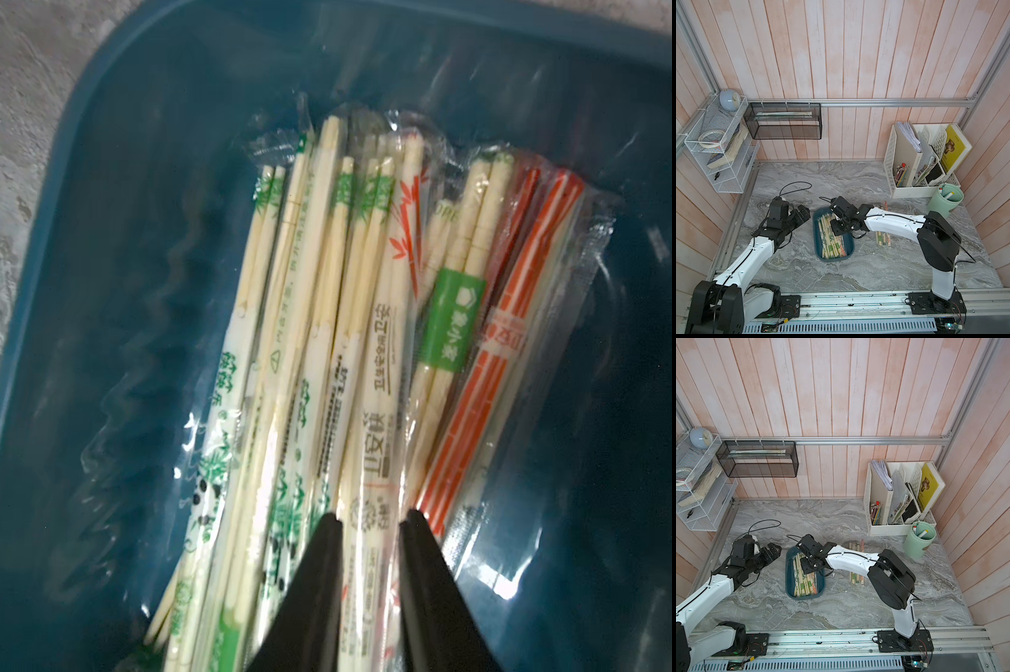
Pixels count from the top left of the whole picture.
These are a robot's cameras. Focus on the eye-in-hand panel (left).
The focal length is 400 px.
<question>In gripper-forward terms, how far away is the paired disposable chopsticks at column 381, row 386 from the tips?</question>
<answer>0.036 m</answer>
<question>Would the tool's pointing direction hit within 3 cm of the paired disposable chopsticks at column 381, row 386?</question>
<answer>yes</answer>
